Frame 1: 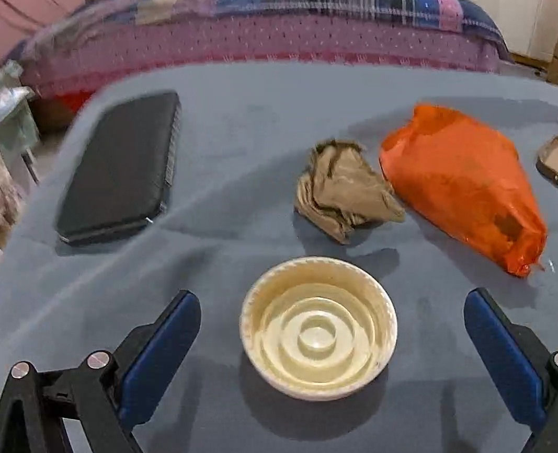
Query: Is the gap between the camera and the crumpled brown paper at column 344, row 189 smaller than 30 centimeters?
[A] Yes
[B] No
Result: A
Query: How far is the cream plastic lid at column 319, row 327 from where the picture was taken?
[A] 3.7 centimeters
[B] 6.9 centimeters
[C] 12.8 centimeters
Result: C
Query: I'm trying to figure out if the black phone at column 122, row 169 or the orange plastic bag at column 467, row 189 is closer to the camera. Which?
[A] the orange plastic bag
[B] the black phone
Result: A
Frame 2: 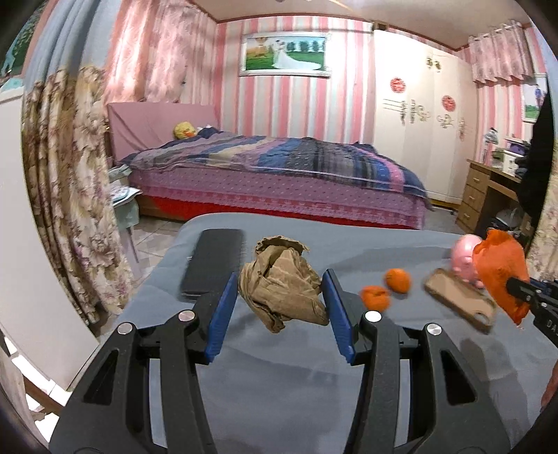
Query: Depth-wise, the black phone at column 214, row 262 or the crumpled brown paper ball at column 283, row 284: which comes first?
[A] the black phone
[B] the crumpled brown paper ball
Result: B
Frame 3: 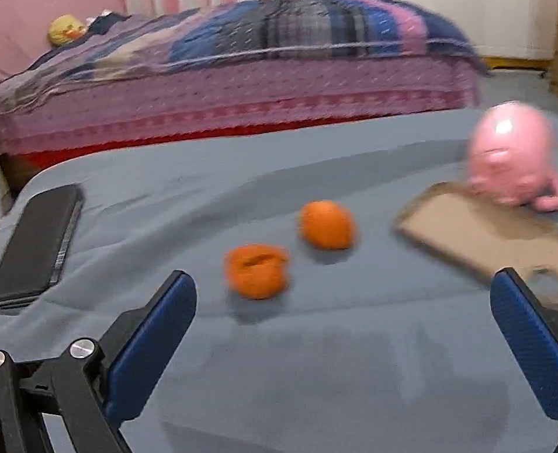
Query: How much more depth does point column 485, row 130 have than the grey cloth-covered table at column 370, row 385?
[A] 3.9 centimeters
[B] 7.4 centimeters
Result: B
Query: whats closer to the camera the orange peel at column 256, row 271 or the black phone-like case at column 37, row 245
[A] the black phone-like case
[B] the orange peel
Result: B
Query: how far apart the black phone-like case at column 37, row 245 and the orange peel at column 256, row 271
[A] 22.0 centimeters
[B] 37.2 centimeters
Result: A
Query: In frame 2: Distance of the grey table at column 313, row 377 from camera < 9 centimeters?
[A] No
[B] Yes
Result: A
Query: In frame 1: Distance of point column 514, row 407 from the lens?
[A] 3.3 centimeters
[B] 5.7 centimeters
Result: B
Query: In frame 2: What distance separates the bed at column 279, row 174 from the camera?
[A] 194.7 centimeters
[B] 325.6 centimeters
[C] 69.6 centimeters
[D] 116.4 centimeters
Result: D
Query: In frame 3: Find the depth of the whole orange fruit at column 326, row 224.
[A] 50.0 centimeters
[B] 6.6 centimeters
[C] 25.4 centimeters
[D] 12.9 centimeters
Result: C
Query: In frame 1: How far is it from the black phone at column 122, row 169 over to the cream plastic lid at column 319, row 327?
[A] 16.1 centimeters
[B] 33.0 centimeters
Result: A
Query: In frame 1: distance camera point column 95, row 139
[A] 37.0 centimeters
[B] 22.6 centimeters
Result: B
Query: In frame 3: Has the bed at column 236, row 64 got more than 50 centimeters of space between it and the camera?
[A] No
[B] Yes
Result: B
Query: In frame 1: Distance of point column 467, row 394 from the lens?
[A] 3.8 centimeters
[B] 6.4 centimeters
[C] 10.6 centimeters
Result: C
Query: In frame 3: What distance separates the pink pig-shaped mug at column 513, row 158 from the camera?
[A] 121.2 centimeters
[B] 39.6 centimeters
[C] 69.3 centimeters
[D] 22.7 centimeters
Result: D
